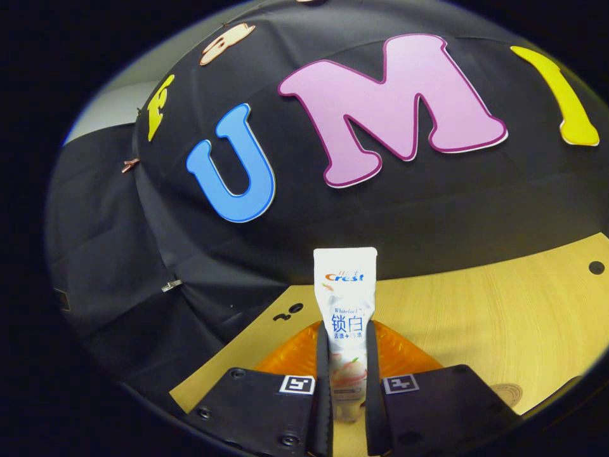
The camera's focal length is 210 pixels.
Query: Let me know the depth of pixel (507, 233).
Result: 27.4 centimeters
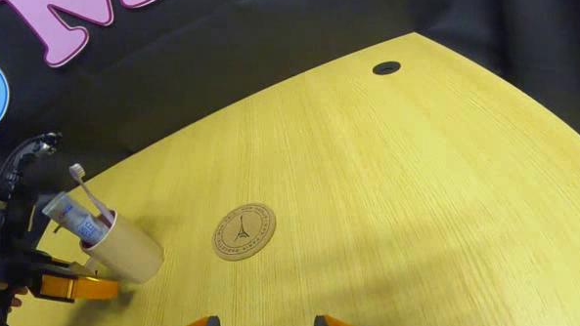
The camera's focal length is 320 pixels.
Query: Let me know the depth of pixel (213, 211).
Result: 44.0 centimeters
